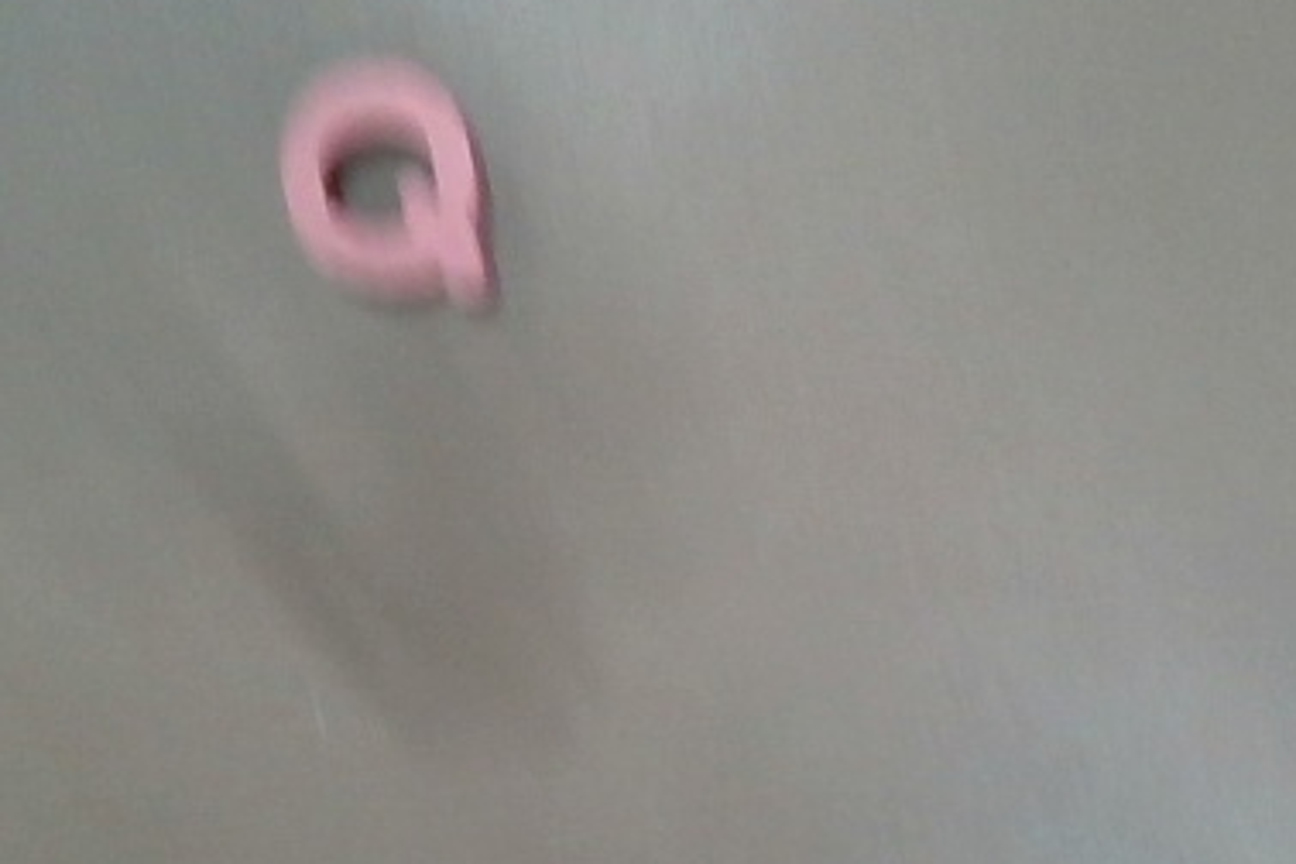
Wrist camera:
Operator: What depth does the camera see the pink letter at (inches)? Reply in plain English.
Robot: 8.5 inches, roughly.
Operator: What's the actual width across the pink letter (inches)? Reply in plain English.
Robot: The pink letter: about 1.3 inches.
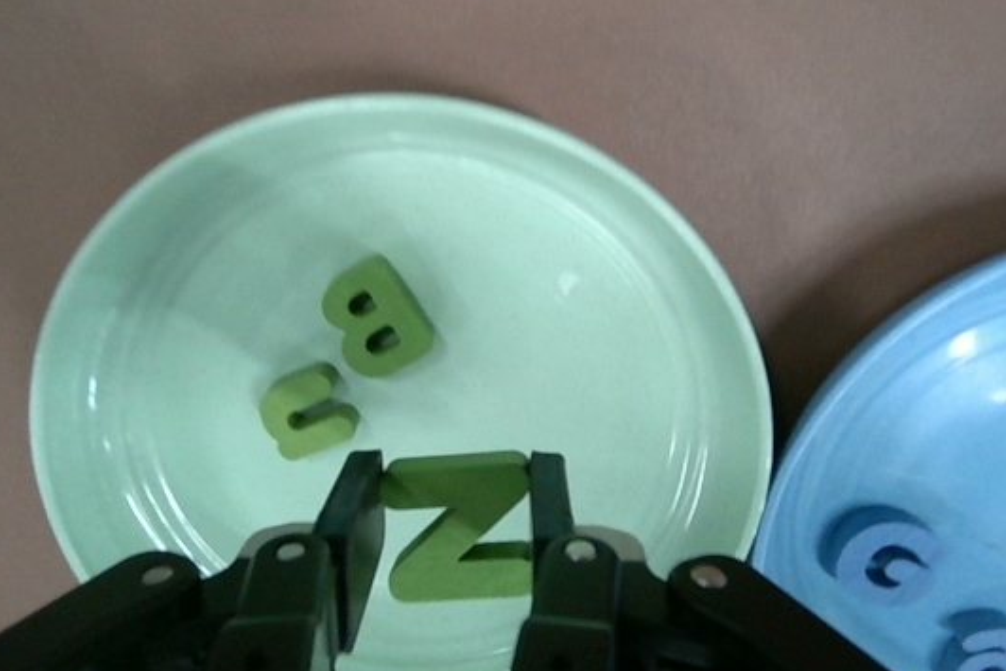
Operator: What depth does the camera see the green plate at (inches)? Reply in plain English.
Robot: 8.3 inches, roughly.
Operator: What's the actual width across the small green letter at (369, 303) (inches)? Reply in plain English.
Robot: The small green letter at (369, 303): about 0.9 inches.
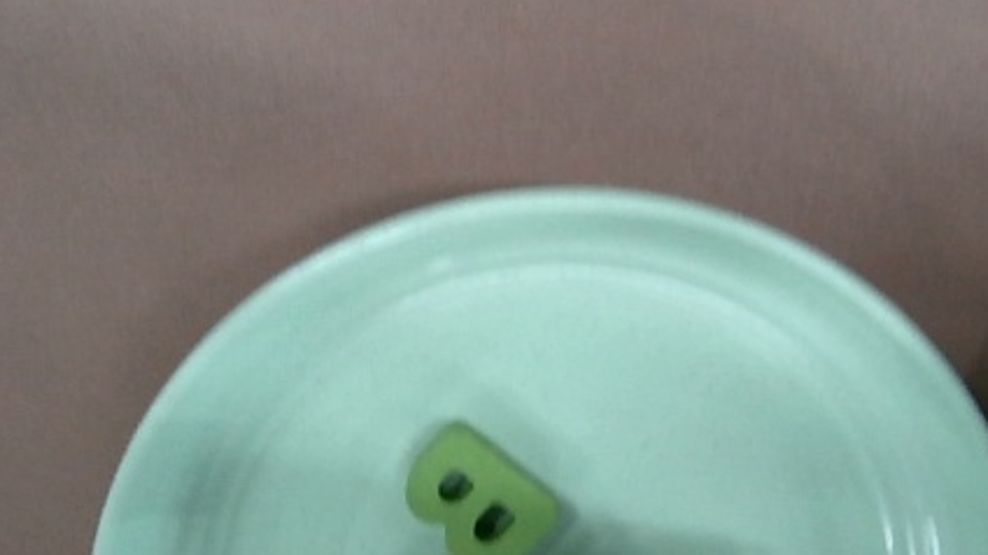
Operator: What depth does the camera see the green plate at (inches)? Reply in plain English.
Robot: 7.8 inches, roughly.
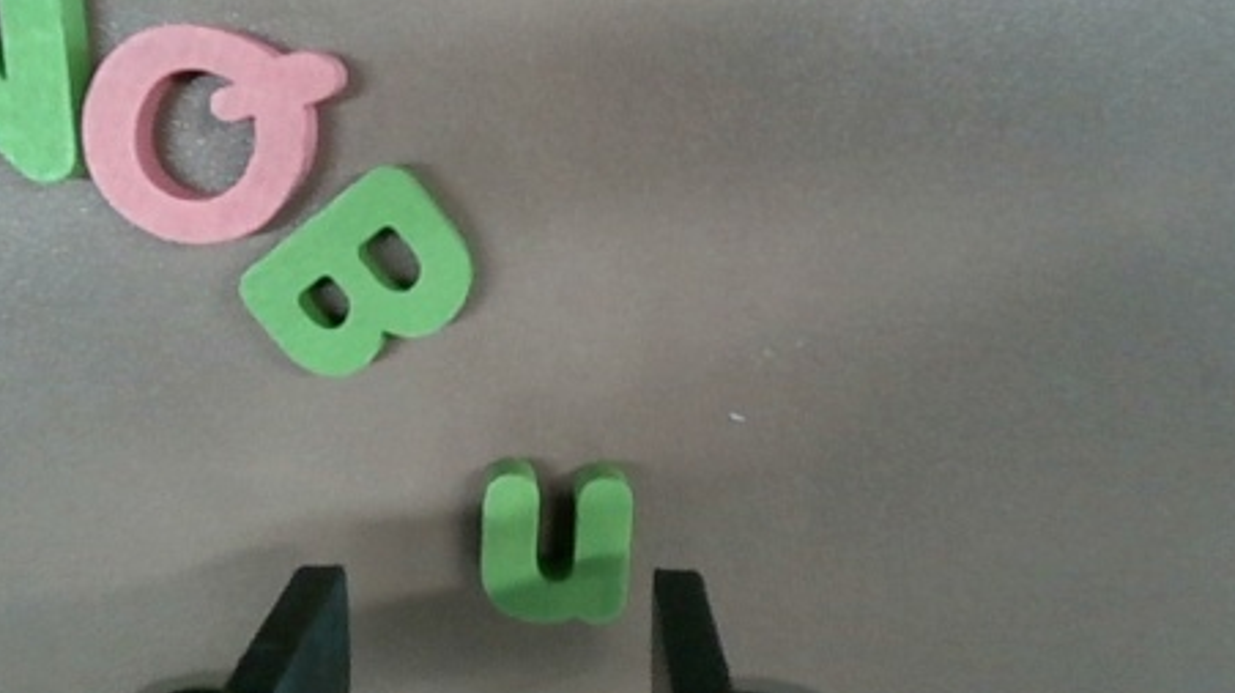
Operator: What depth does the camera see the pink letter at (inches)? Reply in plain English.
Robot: 6.0 inches, roughly.
